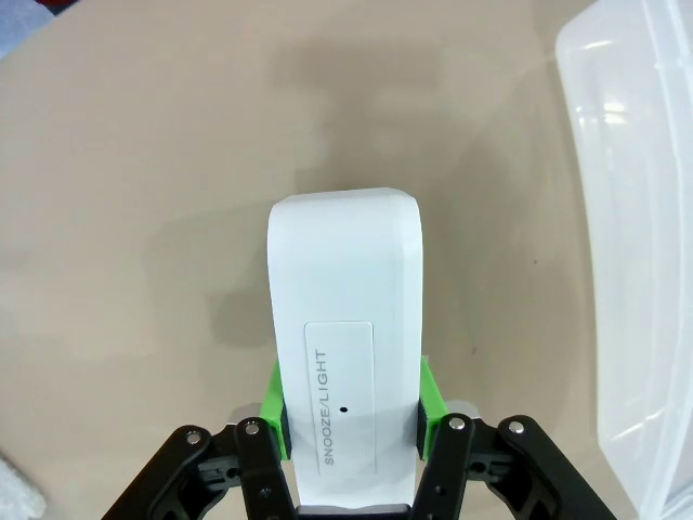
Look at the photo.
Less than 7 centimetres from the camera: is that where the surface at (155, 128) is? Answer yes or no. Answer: no
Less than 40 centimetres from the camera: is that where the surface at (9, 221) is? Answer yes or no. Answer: yes
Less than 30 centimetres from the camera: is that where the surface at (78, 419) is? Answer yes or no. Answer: yes
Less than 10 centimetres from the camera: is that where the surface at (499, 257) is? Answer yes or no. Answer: no
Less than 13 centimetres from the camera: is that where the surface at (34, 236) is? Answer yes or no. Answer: no
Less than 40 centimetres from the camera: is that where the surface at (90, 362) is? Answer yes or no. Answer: yes
